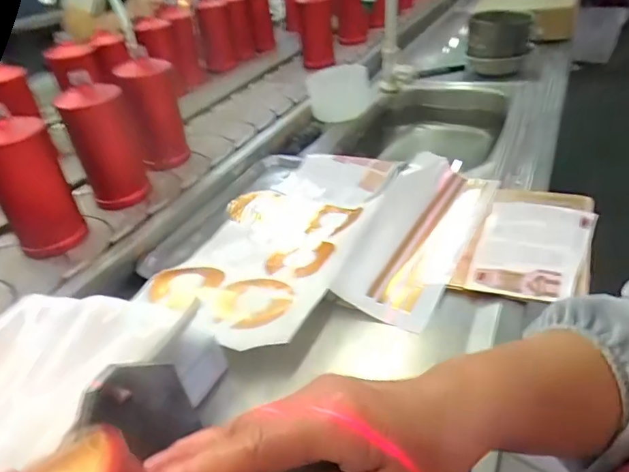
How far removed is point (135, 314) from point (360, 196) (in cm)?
36.7

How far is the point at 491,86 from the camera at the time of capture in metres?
1.088

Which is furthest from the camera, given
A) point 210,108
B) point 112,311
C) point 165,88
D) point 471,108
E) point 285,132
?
point 471,108

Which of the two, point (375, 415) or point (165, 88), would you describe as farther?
point (165, 88)

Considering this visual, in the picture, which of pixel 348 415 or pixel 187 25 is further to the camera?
pixel 187 25

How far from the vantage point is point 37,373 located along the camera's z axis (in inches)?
16.83

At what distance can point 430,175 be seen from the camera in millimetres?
685

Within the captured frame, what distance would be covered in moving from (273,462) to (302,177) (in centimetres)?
59.0

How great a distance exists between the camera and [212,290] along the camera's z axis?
53.8 centimetres

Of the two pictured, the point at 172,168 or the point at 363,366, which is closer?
the point at 363,366

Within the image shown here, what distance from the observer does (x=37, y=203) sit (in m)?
0.604

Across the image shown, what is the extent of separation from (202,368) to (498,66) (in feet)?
3.308

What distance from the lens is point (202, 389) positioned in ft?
1.483

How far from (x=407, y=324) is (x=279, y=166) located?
0.411 m

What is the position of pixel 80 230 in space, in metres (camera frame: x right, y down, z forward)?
(-0.325, -0.008, 0.647)

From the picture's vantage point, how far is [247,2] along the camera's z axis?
1345mm

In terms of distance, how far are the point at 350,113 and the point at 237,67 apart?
34.1 cm

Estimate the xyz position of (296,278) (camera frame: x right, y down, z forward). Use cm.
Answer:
(-2.1, 4.8, 53.2)

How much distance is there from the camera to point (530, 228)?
0.568 meters

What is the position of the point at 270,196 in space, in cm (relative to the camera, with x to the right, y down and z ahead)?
(-6.8, -6.2, 73.1)

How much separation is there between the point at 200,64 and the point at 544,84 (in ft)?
2.877

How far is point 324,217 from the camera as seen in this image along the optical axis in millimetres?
653

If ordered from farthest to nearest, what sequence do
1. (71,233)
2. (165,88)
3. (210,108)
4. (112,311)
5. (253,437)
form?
(210,108) → (165,88) → (71,233) → (112,311) → (253,437)
